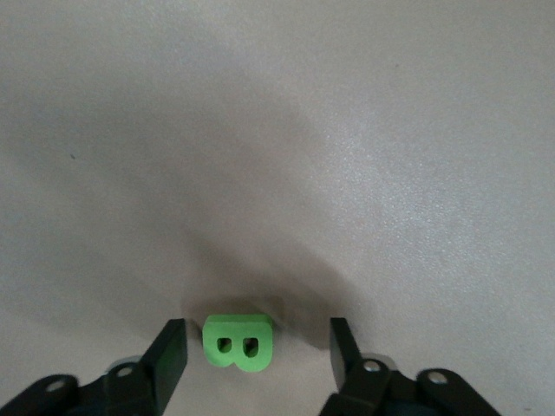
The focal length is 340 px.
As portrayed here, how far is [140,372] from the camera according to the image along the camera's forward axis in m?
0.11

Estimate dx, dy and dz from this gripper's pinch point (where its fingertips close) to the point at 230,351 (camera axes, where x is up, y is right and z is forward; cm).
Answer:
(-0.3, -1.1, -1.6)

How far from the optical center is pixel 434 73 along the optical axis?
0.449 ft

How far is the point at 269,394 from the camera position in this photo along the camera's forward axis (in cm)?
16.2

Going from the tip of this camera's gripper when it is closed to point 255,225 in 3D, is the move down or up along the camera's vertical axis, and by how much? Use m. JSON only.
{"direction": "up", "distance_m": 0.053}

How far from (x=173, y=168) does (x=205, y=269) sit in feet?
0.15

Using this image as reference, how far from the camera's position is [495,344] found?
6.16 inches

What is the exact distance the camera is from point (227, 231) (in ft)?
0.49

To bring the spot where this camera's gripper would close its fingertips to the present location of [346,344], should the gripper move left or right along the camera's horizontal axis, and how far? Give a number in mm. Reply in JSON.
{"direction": "right", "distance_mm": 36}

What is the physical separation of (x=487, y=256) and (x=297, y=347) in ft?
0.31

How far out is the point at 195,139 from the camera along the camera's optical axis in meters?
0.14

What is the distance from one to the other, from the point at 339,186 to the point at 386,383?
0.08 meters

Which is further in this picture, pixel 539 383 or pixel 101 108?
pixel 539 383

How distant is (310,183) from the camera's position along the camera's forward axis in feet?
0.47

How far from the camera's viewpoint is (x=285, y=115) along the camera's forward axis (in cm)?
14.0

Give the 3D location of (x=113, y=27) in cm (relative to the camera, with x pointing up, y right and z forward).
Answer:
(7.4, -6.7, 13.4)

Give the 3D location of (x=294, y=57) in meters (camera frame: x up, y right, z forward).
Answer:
(0.062, 0.006, 0.136)

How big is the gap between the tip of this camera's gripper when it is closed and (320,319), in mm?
32

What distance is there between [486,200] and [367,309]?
0.233 ft

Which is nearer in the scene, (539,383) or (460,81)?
(460,81)

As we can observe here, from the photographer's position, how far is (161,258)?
5.92 inches

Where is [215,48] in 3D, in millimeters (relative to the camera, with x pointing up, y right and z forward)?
(65, -26, 135)

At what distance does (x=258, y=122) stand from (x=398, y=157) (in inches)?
2.40

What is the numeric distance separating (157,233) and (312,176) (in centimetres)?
7.3
